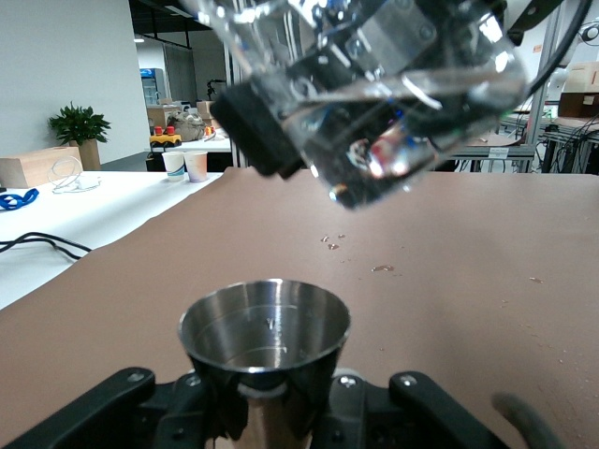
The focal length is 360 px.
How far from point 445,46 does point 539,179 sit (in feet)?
3.510

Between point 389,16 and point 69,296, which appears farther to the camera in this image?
point 69,296

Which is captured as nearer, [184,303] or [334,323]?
[334,323]

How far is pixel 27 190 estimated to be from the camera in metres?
1.064

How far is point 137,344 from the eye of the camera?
0.377 meters

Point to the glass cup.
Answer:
[392, 103]

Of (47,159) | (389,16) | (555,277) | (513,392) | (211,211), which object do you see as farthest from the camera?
(47,159)

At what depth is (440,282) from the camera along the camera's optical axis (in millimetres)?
485

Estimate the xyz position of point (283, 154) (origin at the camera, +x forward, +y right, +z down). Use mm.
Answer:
(162, -9, -33)

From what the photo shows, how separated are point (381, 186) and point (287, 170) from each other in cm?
4.3

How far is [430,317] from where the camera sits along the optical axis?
1.351 feet

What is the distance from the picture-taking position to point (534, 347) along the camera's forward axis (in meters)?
0.360

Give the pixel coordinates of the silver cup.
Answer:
(265, 340)

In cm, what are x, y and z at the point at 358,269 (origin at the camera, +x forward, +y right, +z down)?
(52.5, 8.2, 6.0)

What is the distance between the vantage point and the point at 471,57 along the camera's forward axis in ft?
0.482

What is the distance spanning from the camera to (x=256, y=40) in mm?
157

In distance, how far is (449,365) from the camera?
34.0cm

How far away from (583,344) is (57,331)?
558 mm

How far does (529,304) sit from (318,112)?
0.409 metres
